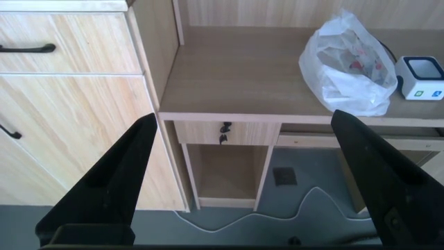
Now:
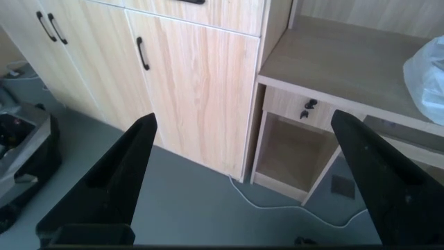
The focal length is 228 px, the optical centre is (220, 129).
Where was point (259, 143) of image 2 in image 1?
[190, 172]
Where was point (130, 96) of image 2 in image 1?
[13, 169]
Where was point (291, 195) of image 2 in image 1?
[241, 205]
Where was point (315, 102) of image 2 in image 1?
[229, 123]
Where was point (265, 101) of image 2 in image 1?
[178, 134]
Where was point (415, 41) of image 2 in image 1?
[301, 32]
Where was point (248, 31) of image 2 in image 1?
[126, 70]
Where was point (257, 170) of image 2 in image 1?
[199, 196]
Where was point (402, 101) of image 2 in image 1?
[308, 100]
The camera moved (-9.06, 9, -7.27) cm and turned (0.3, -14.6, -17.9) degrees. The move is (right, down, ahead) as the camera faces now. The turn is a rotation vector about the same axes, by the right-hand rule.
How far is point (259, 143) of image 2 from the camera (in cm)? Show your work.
Match in image 1: (190, 172)
Lens distortion: small
With the camera's turn undone = (190, 172) rotated by (-0.3, 14.6, 17.9) degrees = (236, 171)
Shift in y = 171 - 143 = 28 px
Pixels from centre = 171 - 129 = 42 px
Depth = (focal length * move down - pixels from centre * move ahead) / shift = (228 * 9 - 42 * (-7.27)) / 28 = (2052 - (-305.34)) / 28 = 2357.34 / 28 = 84.2 cm
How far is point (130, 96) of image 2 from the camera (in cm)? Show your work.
Match in image 1: (13, 169)
Lens distortion: small
With the camera's turn undone = (13, 169) rotated by (-0.3, 14.6, 17.9) degrees = (98, 117)
Shift in x = 98 - 130 = -32 px
Pixels from centre = 98 - 220 = -122 px
Depth = (focal length * move right - pixels from centre * move ahead) / shift = (228 * (-9.06) - (-122) * (-7.27)) / (-32) = (-2065.68 - 886.94) / (-32) = -2952.62 / (-32) = 92.3 cm
